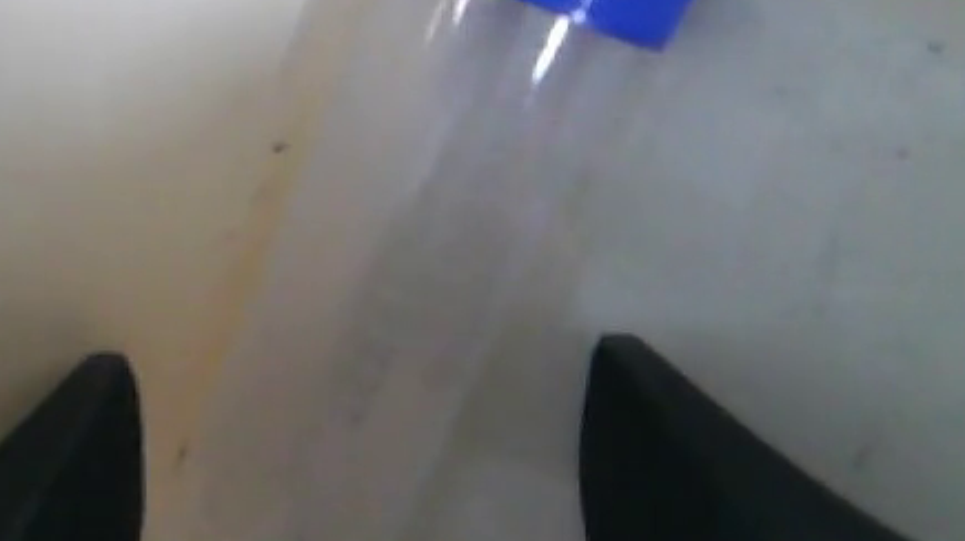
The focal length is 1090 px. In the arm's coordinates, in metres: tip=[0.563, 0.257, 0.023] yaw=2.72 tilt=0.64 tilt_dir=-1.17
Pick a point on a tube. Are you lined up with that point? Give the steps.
Tube: at (409, 315)
Spot straight below the gripper: (423, 419)
Offset right in the picture ≈ -0.001 m
Offset up in the picture ≈ 0.013 m
Picture right, in the arm's axes = (cos(yaw), sin(yaw)) = (cos(2.72), sin(2.72)) = (-0.912, 0.409)
Picture up, in the arm's axes = (-sin(yaw), cos(yaw)) = (-0.409, -0.912)
Move = offset right · picture right + offset up · picture up = -0.001 · (-0.912, 0.409) + 0.013 · (-0.409, -0.912) = (-0.004, -0.012) m
New position = tip + move = (0.563, 0.257) + (-0.004, -0.012) = (0.559, 0.245) m
Distance to move = √((-0.004)² + (-0.012)²) = 0.013 m
Lined up (within 0.02 m)? 0.013 < 0.02, so yes
